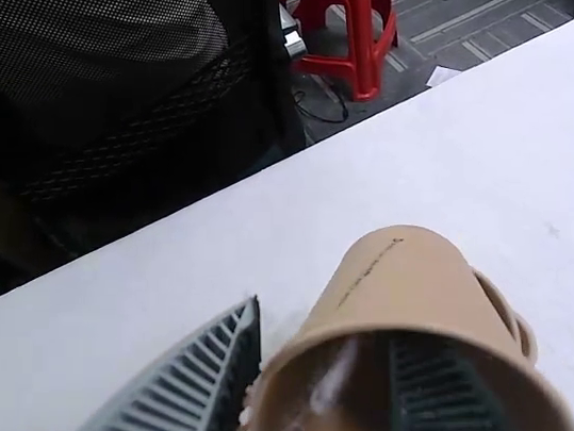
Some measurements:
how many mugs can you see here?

just one

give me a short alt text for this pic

a robot gripper with ribbed grey fingers reaches into a tan mug over a white table, with a black mesh chair and a red stool behind.

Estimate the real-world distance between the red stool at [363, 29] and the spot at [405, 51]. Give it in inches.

10.1

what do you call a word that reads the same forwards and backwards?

it's called a palindrome, like "level".

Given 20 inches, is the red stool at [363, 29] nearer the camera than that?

no

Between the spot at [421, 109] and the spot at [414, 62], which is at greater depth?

spot at [414, 62]

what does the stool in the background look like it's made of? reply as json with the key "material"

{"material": "plastic"}

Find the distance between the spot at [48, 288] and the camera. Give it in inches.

14.7

